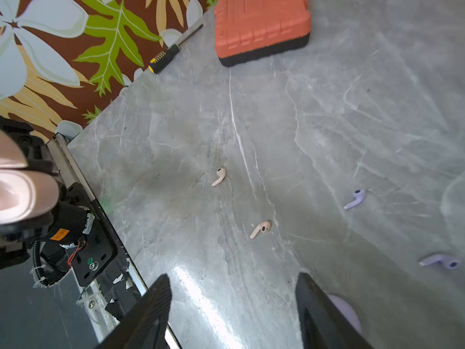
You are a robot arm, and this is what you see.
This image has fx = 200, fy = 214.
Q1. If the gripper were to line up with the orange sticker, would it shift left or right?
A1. left

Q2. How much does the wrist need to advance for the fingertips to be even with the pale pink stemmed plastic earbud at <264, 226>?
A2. 14.9 cm

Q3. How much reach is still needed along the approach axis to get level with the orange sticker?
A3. 17.5 cm

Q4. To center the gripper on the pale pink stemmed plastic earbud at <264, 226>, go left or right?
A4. right

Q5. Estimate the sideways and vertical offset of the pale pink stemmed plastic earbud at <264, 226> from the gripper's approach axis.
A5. right by 4.7 cm; down by 9.2 cm

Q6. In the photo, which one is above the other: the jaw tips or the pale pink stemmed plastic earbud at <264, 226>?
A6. the pale pink stemmed plastic earbud at <264, 226>

